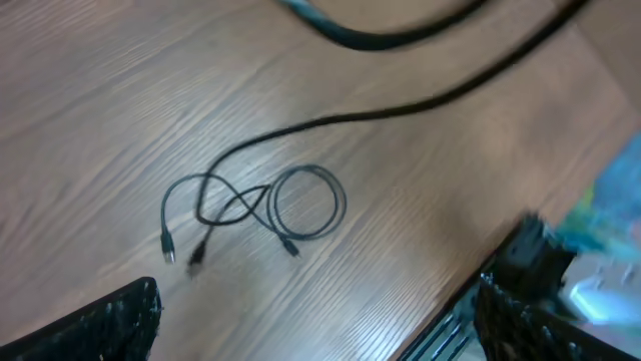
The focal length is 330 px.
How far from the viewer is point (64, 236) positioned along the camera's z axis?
41.3cm

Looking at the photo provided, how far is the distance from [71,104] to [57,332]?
1.630 feet

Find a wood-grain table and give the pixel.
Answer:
[110,90]

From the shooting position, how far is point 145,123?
460 mm

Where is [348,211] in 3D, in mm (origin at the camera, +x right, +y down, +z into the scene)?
(42, 47, 512)

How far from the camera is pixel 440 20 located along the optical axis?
62.3cm

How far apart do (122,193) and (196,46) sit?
0.243 metres

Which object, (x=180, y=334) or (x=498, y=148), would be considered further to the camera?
(x=498, y=148)

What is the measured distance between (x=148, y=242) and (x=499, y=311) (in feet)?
1.482

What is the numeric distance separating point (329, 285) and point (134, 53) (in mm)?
445

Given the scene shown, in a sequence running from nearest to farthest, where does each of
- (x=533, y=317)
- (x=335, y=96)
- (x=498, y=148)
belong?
(x=533, y=317)
(x=335, y=96)
(x=498, y=148)

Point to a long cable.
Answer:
[402,109]

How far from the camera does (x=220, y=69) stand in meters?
0.500

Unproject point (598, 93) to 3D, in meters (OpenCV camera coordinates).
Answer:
(0.599, -0.189, 0.696)

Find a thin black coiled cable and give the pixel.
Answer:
(304, 204)

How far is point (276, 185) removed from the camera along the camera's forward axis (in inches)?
19.33

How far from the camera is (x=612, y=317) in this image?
0.322 meters

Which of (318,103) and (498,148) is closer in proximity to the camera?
(318,103)

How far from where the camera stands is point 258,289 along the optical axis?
46.0 cm

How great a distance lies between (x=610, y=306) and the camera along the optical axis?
12.70 inches
